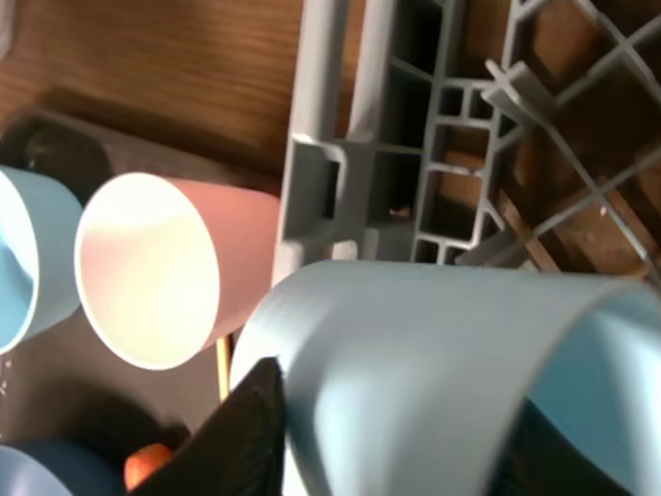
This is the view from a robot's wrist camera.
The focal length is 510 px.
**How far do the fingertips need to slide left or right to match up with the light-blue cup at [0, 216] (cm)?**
Left: 26.4 cm

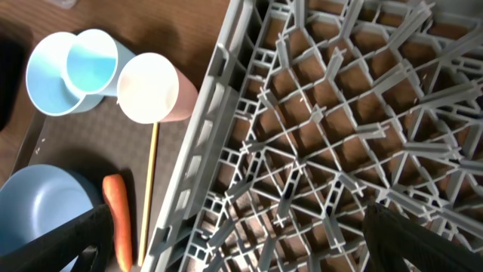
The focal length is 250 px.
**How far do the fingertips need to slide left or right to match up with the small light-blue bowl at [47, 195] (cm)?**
Left: 31.4 cm

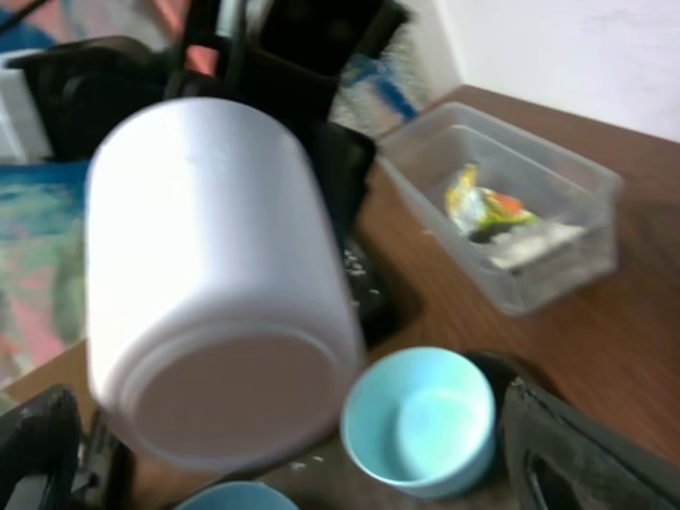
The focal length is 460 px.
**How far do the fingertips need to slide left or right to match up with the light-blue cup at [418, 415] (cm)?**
Right: 10.8 cm

